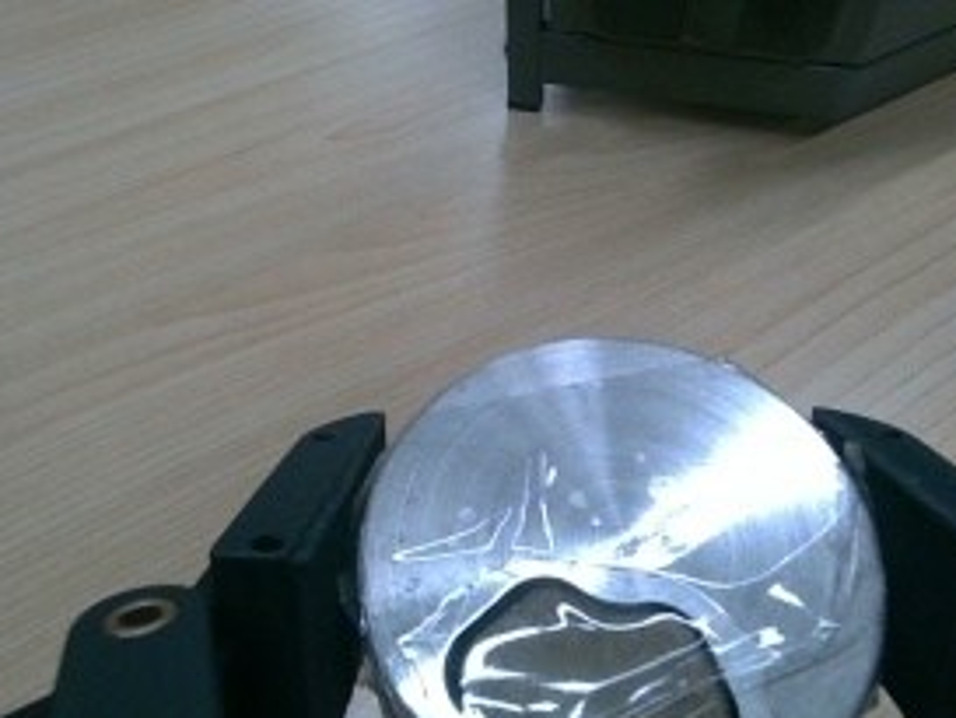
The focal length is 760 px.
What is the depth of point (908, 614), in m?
0.083
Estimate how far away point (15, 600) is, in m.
0.232
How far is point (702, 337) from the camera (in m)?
0.292
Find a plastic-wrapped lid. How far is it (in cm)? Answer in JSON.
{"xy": [625, 579], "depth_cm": 7.9}
